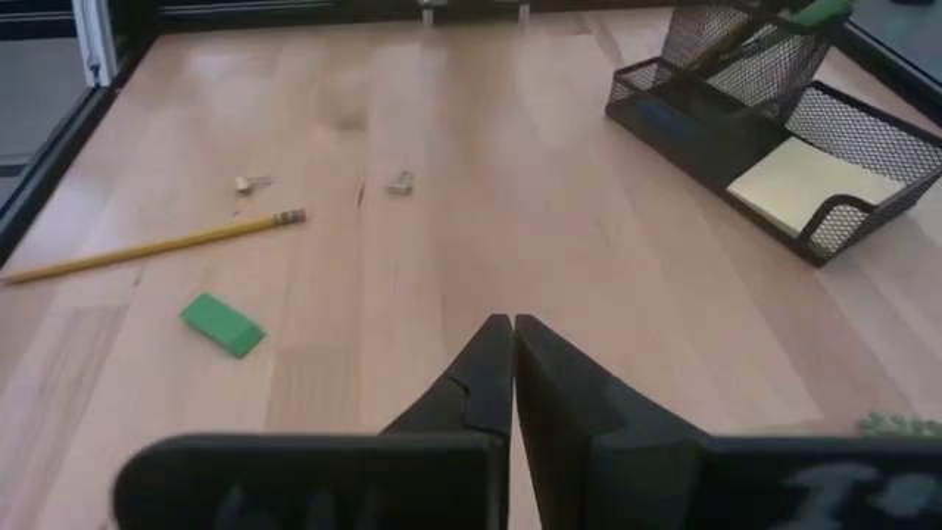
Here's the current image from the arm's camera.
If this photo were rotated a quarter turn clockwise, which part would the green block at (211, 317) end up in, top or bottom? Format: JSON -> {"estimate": "top"}
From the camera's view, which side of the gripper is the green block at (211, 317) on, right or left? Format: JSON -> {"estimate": "left"}
